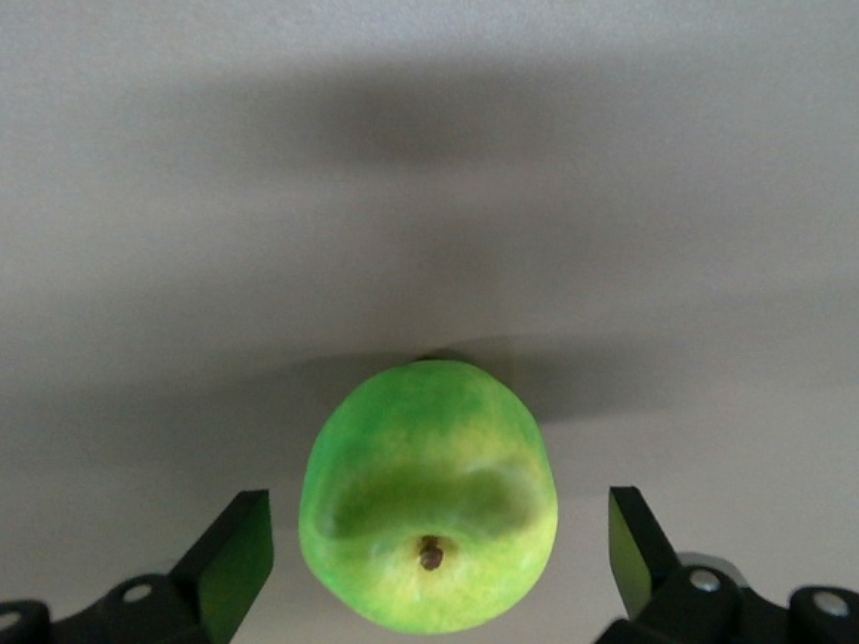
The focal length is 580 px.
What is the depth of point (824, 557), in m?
0.26
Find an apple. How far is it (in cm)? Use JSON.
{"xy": [430, 499], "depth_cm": 15.9}
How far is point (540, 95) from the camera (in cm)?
17.4
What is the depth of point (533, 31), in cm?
16.7
